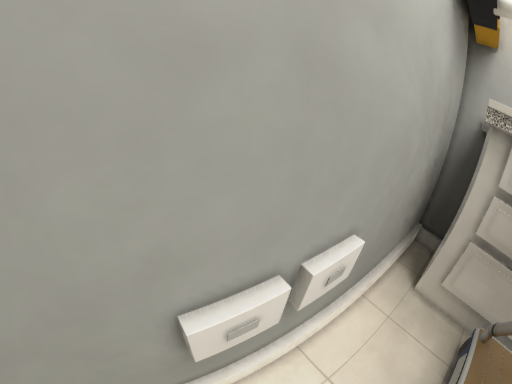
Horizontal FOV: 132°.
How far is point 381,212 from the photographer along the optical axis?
54.4 centimetres

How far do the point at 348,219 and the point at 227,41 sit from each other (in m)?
0.39

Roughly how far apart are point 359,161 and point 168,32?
33.0cm

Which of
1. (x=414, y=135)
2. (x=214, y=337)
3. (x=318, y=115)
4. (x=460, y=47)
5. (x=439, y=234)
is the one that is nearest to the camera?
(x=318, y=115)

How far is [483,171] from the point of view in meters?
0.53

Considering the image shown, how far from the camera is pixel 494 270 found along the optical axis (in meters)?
0.48

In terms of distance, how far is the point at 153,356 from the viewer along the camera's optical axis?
28.0cm

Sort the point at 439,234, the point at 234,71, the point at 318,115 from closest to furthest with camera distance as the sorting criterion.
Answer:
1. the point at 234,71
2. the point at 318,115
3. the point at 439,234

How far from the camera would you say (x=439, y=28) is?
14.13 inches

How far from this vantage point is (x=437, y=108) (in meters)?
0.55

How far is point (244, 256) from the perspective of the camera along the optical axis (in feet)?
0.92

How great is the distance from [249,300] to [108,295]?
197 mm

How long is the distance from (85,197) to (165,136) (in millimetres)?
82

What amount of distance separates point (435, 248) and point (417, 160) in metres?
0.95

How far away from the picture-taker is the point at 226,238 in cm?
24.8

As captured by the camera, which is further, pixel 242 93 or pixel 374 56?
pixel 374 56

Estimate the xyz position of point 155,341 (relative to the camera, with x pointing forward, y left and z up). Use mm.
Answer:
(264, 154, -229)

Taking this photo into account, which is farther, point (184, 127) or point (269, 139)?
point (269, 139)

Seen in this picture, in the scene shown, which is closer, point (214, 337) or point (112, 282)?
point (112, 282)

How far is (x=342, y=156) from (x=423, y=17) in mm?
428

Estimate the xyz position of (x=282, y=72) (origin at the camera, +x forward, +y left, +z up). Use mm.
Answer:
(190, -25, 113)

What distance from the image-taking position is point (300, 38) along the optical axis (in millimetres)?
181

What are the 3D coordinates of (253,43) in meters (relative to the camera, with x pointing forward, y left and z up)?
(0.161, 0.002, 0.126)
